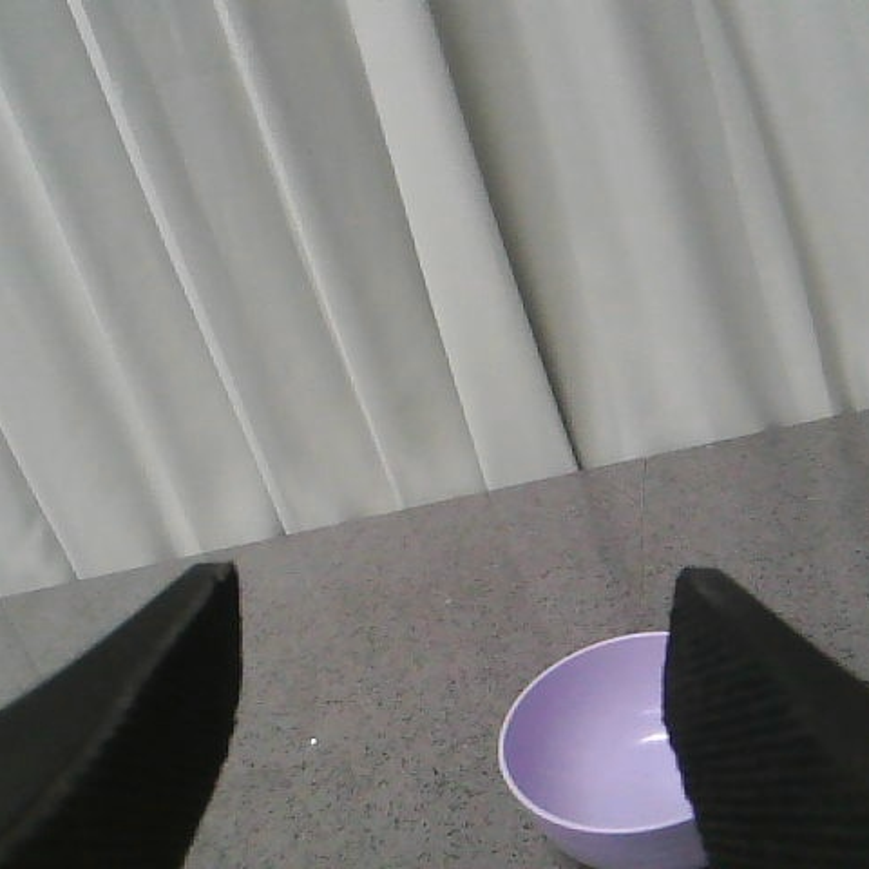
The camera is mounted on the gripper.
Quick one: gripper-relative move to the lavender bowl, all three components (inches)?
=> Your fingertips get to the lavender bowl if you move the hand 2.7 inches right, 10.3 inches down and 10.4 inches forward.
